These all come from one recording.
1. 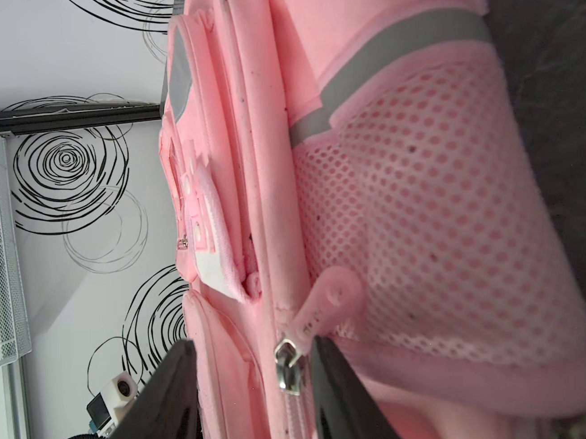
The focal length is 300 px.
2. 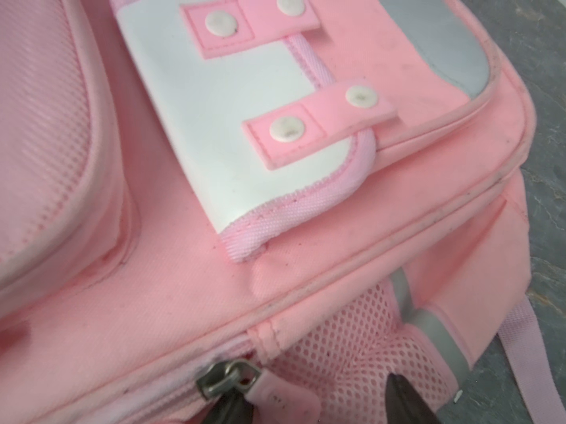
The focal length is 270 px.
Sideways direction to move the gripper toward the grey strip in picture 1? left
